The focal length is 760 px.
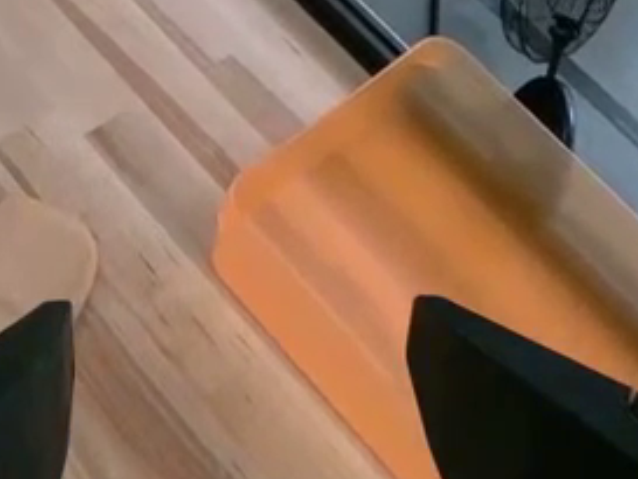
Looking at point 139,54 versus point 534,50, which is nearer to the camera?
point 139,54

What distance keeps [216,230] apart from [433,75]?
0.504 feet

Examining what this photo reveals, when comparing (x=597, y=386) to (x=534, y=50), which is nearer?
(x=597, y=386)

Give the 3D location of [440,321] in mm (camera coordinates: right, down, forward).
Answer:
(15, 10, 101)

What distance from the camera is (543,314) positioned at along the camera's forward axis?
47.1 centimetres

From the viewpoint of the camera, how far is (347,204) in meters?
0.450

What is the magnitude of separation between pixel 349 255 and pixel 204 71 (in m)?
0.140

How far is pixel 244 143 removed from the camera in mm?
442

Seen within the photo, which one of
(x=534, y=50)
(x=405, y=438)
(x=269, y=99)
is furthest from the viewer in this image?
(x=534, y=50)

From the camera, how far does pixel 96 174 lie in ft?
1.296

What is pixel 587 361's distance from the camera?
0.469 meters

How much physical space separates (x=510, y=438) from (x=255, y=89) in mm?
396

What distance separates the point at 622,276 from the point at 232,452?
24.9 cm

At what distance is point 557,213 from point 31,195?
0.985ft

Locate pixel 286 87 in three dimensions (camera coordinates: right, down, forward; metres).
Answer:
(-0.021, -0.095, 0.471)

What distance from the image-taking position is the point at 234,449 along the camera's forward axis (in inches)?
14.42

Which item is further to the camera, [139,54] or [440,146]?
[440,146]

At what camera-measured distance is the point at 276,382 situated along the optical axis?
1.276 ft

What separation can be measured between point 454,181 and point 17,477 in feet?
1.386

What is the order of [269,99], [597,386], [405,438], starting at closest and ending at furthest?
[597,386]
[405,438]
[269,99]

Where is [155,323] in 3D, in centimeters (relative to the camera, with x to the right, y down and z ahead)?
(-8.2, 4.2, 37.5)

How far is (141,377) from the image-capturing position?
0.361m

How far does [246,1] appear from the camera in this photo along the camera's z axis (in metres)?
0.488
